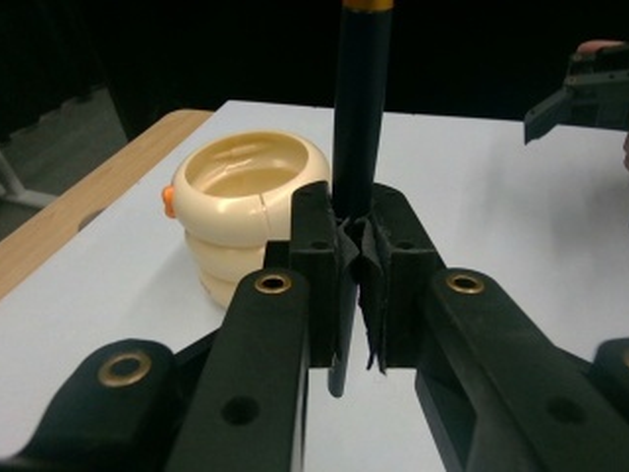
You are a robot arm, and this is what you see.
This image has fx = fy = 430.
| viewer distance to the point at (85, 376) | 0.057 m |
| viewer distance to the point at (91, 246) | 0.381 m |
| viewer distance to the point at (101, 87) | 2.579 m |
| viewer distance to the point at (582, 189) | 0.384 m |
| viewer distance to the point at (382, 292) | 0.084 m |
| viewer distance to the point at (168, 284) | 0.337 m |
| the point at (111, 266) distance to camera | 0.359 m |
